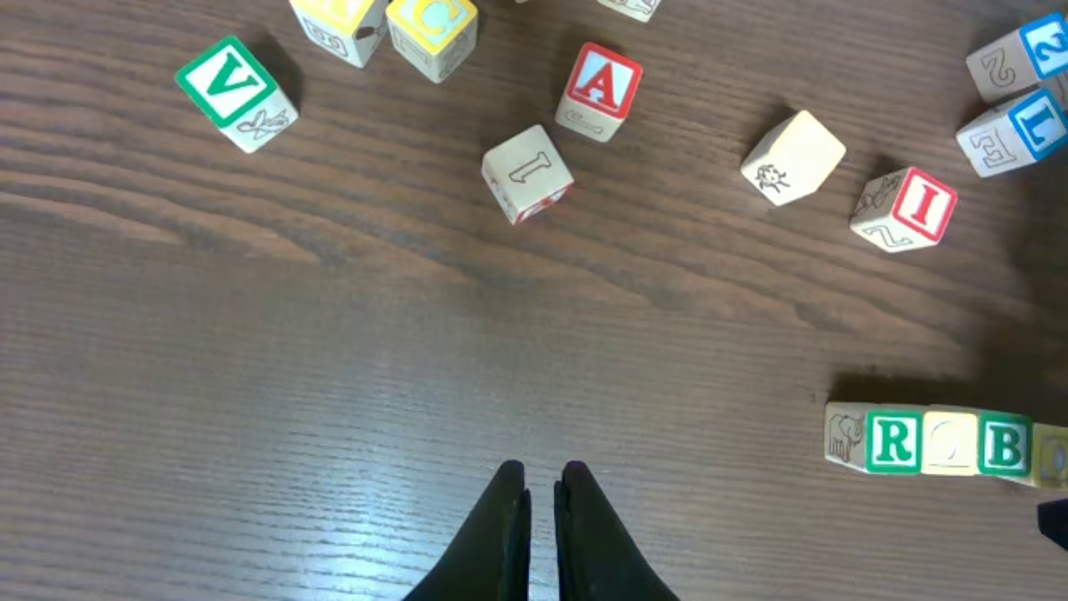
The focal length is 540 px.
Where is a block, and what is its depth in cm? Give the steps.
Position in the image: (227, 84)
Edges: (211, 119), (264, 71)
Size in the image = √((264 − 211)² + (119 − 71)²) = 72 px
Real size ≈ 2.9 cm
Distance = focal length × real size / size in the image = 540 × 2.9 / 72 = 21.8 cm
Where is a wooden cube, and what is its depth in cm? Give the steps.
Position in the image: (903, 214)
Edges: (885, 250), (924, 172)
Size in the image = √((924 − 885)² + (250 − 172)²) = 87 px
Real size ≈ 4.2 cm
Distance = focal length × real size / size in the image = 540 × 4.2 / 87 = 26.1 cm
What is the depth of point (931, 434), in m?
0.254
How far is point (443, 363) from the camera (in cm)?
25.6
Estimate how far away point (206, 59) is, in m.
0.220
